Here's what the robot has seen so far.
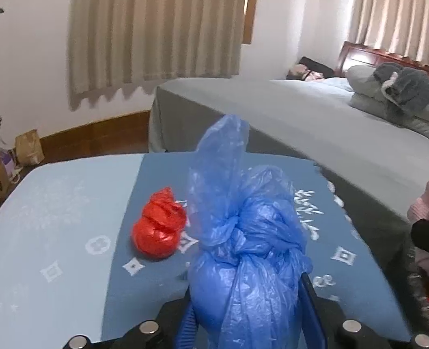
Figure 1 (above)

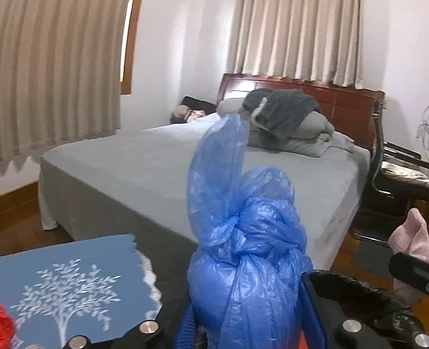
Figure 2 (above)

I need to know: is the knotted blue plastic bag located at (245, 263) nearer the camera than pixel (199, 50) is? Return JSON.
{"result": true}

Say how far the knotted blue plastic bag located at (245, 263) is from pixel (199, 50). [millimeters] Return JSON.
{"result_mm": 3324}

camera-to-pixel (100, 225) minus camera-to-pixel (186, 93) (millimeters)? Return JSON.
{"result_mm": -2152}

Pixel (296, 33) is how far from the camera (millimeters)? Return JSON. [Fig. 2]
{"result_mm": 2151}

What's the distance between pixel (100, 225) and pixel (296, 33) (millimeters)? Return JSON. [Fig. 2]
{"result_mm": 2405}

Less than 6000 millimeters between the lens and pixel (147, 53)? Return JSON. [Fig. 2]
{"result": true}

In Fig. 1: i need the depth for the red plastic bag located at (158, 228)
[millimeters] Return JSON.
{"result_mm": 243}

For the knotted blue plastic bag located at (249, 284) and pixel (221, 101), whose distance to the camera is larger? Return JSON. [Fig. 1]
{"result": "pixel (221, 101)"}

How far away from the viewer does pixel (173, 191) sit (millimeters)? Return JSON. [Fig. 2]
{"result_mm": 830}

